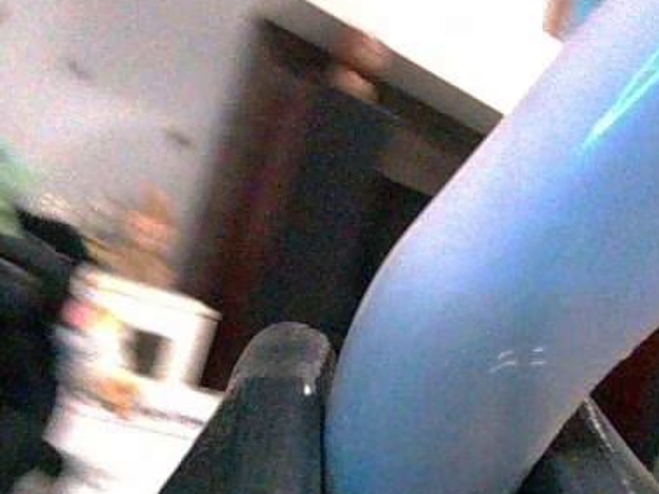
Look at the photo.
Point to the pale blue dustpan handle.
=> (578, 225)
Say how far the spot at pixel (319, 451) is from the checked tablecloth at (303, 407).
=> Not in the image.
